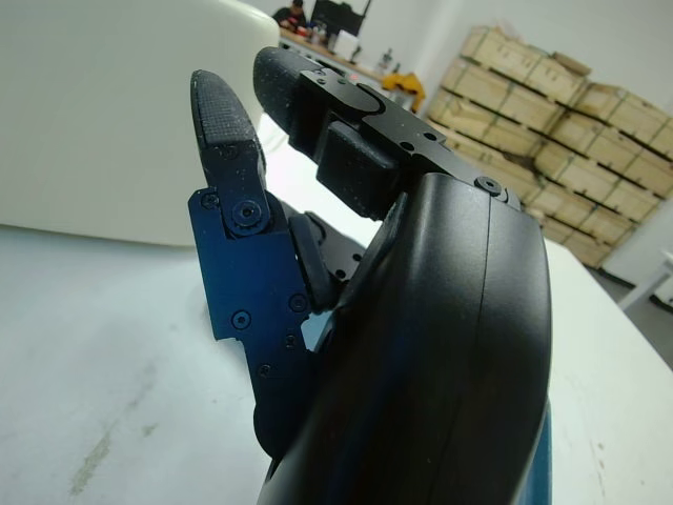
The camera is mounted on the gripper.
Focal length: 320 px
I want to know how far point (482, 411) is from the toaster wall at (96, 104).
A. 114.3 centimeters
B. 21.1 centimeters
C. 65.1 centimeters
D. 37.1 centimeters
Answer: B
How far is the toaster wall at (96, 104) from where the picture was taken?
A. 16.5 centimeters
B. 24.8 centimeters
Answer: A
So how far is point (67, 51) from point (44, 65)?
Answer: 1.4 centimeters
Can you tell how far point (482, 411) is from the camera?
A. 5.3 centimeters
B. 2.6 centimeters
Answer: A
